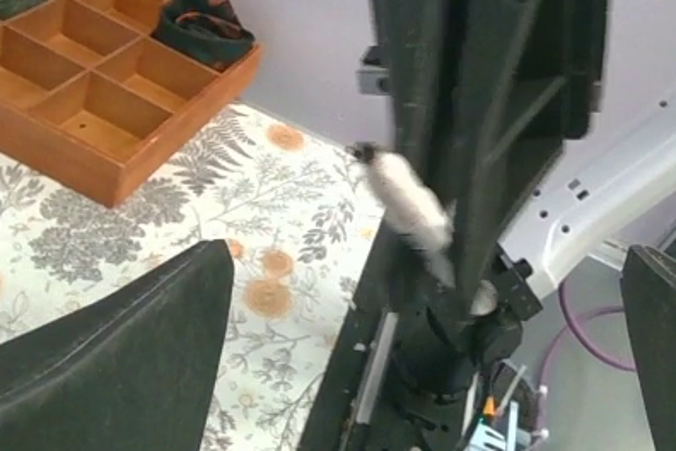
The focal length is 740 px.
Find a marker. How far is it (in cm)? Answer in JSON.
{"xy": [405, 202], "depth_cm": 15.7}
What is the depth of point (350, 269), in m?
0.662
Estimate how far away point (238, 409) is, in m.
0.509
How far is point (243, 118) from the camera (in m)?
0.758
